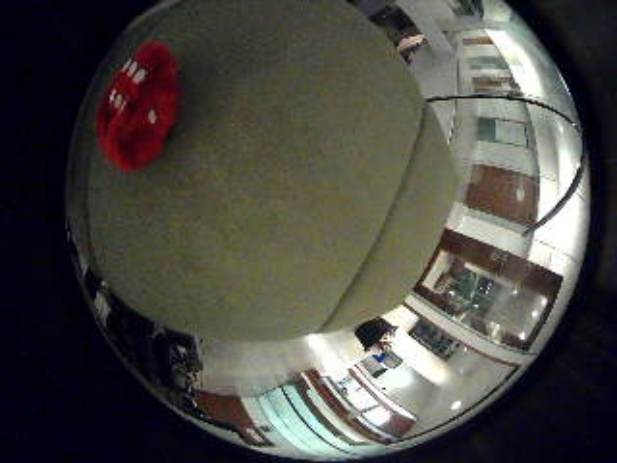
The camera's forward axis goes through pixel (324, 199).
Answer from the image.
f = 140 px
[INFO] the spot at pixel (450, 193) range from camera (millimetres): 525
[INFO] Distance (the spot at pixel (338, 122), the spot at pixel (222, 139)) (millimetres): 148
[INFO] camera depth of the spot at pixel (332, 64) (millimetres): 163
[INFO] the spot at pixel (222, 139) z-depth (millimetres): 126
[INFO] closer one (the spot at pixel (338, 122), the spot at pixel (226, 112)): spot at pixel (226, 112)
